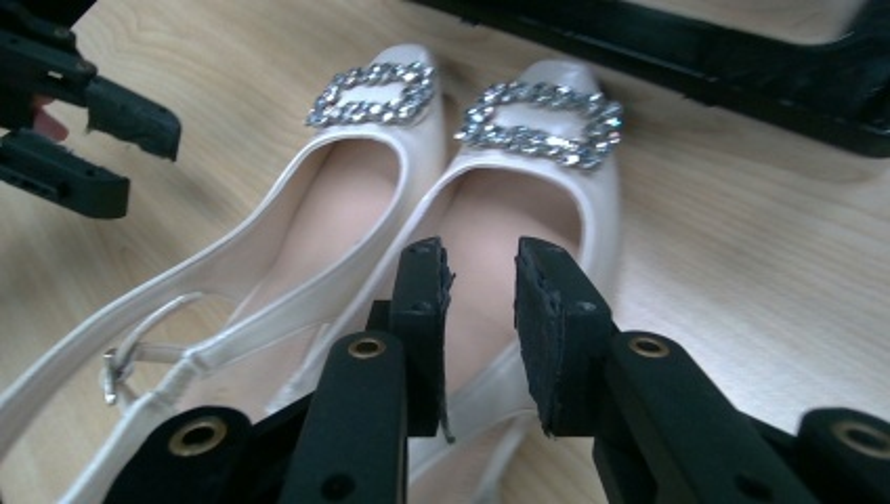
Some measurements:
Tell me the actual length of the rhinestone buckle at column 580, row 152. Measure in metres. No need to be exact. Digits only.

0.06

